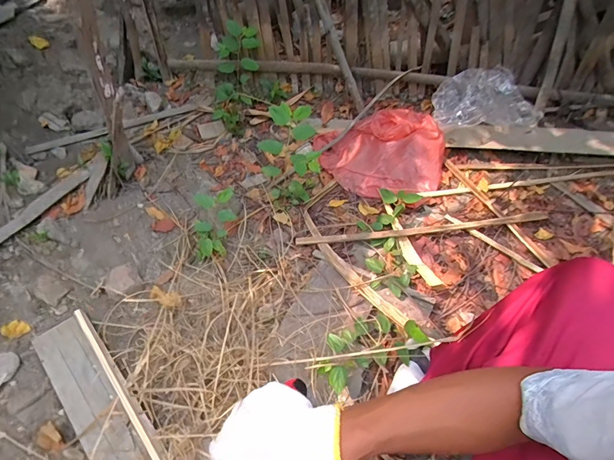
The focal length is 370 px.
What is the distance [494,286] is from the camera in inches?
35.74

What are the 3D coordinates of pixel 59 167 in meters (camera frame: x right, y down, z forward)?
(-0.719, -0.183, 1.078)

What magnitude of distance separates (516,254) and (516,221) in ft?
0.323

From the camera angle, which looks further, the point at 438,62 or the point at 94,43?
the point at 438,62

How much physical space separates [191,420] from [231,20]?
1.180 metres

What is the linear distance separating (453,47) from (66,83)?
1297 millimetres

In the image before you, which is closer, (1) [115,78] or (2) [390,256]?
(2) [390,256]

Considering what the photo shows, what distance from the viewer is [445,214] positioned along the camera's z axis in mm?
1069

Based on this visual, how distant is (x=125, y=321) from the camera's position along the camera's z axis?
2.781 feet

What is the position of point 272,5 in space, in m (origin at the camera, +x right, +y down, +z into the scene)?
(-0.110, -0.717, 1.181)

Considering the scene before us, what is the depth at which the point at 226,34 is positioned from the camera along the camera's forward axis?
1269mm

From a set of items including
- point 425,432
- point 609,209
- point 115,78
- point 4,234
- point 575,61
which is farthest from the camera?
point 115,78

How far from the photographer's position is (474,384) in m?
0.375

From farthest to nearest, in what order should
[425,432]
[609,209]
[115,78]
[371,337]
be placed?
1. [115,78]
2. [609,209]
3. [371,337]
4. [425,432]

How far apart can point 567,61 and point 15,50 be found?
1.762m

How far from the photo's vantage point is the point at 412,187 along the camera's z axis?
1.137m

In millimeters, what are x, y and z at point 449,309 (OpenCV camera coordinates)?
(338, 189, 883)

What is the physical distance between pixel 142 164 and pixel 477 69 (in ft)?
3.665

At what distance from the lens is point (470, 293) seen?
0.901 metres

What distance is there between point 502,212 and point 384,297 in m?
0.459

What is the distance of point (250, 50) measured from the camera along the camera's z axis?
49.96 inches

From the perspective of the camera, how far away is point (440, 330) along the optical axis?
0.836 meters
